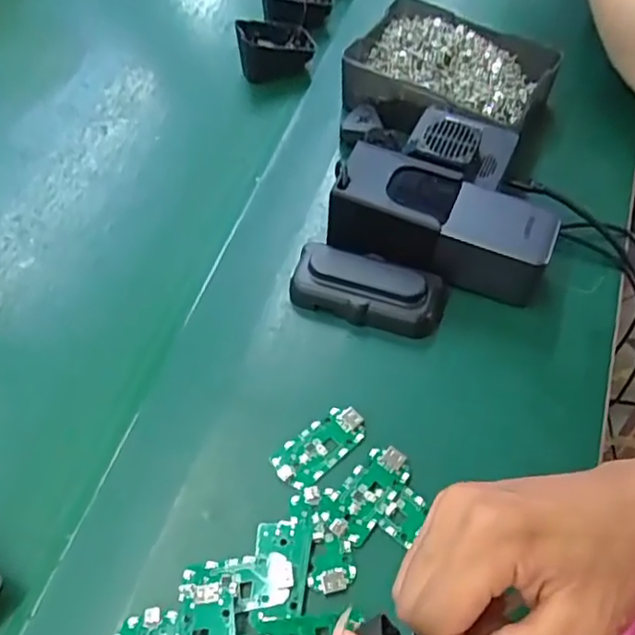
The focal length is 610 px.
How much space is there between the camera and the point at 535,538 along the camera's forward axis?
0.666 feet

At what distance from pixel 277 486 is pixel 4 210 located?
34.5 cm

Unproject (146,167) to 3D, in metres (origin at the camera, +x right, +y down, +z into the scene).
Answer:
(-0.143, -0.121, 0.563)

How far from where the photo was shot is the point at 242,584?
0.328 m

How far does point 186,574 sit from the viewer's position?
33.4 centimetres

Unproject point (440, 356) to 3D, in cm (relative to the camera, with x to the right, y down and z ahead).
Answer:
(8.8, 3.1, 42.4)

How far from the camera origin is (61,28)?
2.899 ft

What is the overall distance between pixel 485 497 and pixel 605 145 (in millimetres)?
439

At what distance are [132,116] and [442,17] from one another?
0.967 feet

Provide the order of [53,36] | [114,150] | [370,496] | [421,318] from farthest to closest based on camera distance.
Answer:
1. [53,36]
2. [114,150]
3. [421,318]
4. [370,496]

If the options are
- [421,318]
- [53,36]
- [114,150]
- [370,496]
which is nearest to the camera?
[370,496]

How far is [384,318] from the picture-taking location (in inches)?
17.05

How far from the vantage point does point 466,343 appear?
0.428m

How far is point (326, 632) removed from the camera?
30.9 cm

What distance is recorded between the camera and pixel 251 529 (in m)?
0.349

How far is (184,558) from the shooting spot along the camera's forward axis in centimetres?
34.2

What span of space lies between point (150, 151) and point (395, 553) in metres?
0.408

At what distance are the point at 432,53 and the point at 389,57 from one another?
0.038 meters

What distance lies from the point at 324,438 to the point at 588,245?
0.867 feet

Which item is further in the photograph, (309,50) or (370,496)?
(309,50)

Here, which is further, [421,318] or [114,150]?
[114,150]

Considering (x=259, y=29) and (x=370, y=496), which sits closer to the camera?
(x=370, y=496)

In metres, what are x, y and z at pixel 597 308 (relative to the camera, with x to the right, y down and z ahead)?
(0.210, -0.003, 0.447)
